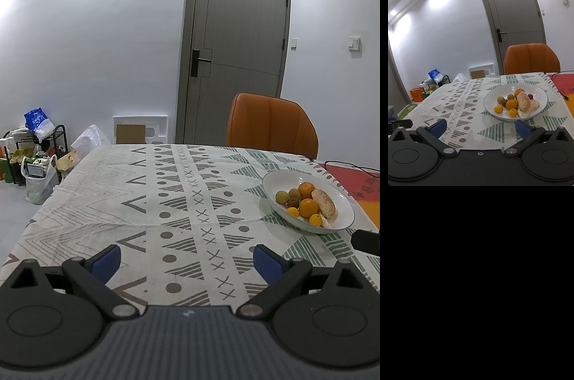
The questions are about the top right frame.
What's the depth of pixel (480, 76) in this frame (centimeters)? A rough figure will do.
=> Around 189 cm
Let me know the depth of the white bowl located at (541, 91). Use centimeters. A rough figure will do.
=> Around 32 cm
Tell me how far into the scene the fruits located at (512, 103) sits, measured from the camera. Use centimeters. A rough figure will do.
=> Around 30 cm
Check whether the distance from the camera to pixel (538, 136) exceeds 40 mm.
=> Yep
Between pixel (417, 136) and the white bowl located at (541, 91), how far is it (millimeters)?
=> Around 357 mm
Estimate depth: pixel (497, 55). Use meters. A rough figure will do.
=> Around 1.70 m
